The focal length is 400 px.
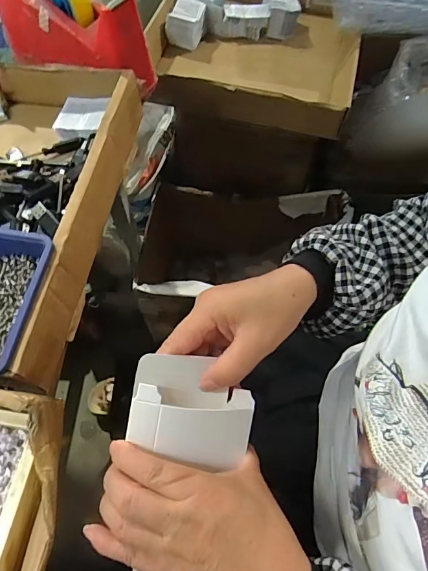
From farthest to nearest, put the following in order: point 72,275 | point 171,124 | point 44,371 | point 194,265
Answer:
point 194,265 > point 171,124 > point 72,275 > point 44,371

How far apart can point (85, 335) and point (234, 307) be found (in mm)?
903

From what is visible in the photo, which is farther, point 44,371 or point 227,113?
point 227,113

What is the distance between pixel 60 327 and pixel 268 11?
2.494 feet

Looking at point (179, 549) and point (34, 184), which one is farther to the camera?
point (34, 184)

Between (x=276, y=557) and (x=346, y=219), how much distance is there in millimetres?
783

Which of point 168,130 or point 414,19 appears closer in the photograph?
point 414,19

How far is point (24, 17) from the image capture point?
46.4 centimetres

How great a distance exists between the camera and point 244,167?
972 millimetres

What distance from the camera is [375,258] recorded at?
31.5 centimetres

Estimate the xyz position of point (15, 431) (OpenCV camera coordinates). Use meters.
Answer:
(-0.153, 0.113, 0.301)

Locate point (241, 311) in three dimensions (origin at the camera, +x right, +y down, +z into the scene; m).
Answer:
(0.019, 0.018, 0.275)

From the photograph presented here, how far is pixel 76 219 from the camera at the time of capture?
355 millimetres

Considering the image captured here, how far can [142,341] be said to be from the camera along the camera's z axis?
3.795 feet

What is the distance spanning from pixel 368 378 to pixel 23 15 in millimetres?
522

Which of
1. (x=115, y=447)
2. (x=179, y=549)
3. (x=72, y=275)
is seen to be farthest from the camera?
(x=72, y=275)

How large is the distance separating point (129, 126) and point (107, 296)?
0.701m

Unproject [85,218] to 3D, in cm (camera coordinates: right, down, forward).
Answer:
(-11.8, -6.0, 36.6)

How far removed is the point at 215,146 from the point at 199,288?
13.19 inches

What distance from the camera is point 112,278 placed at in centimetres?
108.3

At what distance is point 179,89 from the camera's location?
661 mm

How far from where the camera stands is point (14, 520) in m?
0.266

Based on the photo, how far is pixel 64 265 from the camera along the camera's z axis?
33.9 centimetres
